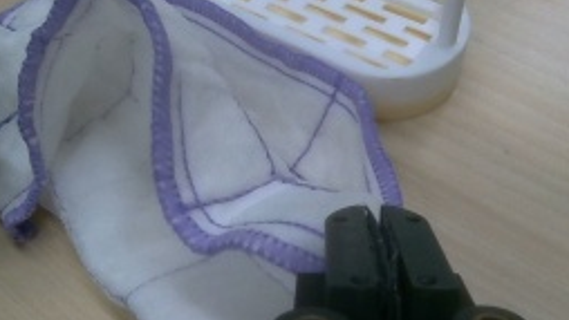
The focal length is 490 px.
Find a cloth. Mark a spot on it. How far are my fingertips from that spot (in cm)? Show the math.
Where the fingertips would meet: pixel (364, 250), depth ≈ 11.2 cm
Cloth: pixel (180, 133), depth ≈ 16.4 cm
Ahead = object depth − fingertip depth = 16.4 − 11.2 = 5.2 cm
Right of the fingertips ≈ -5.8 cm
Down from the fingertips ≈ -3.6 cm
Distance = √(ahead² + right² + down²) = √(5.2² + (-5.8)² + (-3.6)²) = 8.6 cm
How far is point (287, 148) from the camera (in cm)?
18.4
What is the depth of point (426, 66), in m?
0.186
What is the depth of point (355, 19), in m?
0.220
